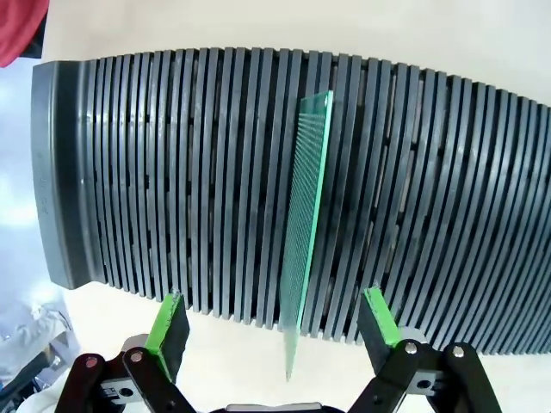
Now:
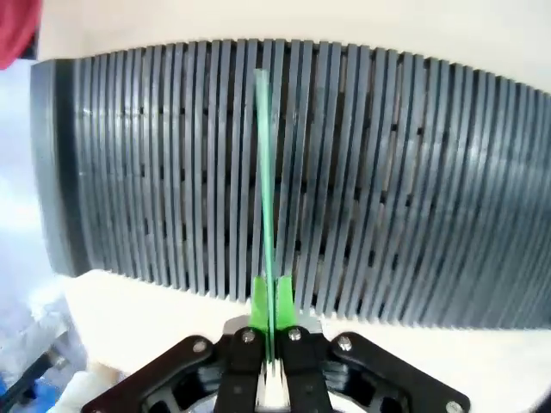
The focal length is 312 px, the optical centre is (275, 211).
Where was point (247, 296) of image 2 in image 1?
[252, 317]
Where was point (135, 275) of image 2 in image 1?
[136, 290]
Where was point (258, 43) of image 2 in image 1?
[274, 53]
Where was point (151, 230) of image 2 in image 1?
[153, 243]
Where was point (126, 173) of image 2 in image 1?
[130, 183]
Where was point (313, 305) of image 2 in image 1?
[322, 329]
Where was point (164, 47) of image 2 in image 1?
[173, 53]
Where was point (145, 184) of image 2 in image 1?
[148, 196]
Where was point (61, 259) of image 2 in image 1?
[59, 268]
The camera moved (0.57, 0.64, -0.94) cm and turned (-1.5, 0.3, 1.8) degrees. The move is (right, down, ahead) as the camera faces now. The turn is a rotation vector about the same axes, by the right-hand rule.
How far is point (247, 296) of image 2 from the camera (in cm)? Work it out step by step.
In image 1: (252, 317)
Lens distortion: small
Corrected for the turn = (252, 317) rotated by (1.5, -0.3, -1.8) degrees = (254, 309)
Disparity in y = 309 - 296 = 13 px
Pixels from centre = 309 - 211 = 98 px
Depth = (focal length * move down - pixels from centre * move ahead) / disparity = (312 * 0.64 - 98 * (-0.94)) / 13 = (199.68 - (-92.12)) / 13 = 291.8 / 13 = 22.4 cm
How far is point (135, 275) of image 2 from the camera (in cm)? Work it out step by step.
In image 1: (136, 290)
Lens distortion: too large to triangulate
Depth by eye: about 23.4 cm
